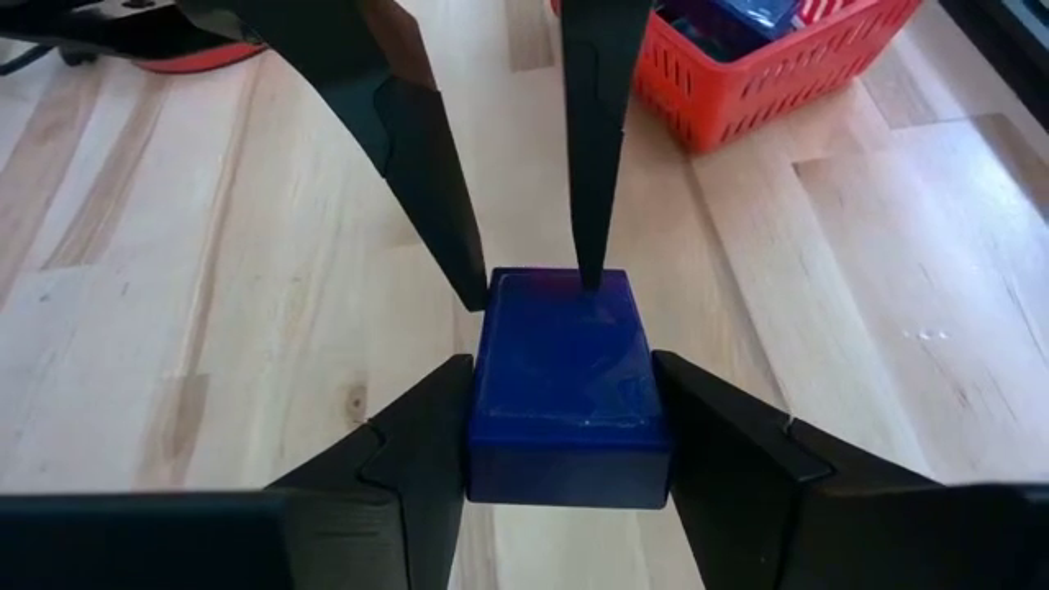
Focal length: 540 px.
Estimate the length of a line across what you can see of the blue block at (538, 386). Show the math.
Real size ≈ 3.2 cm
Edges: (474, 384), (656, 390)
Apparent size = √((656 − 474)² + (390 − 384)²) = 182 px
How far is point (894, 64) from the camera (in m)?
0.236
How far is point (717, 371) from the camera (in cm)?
18.0
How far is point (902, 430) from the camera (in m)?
0.163
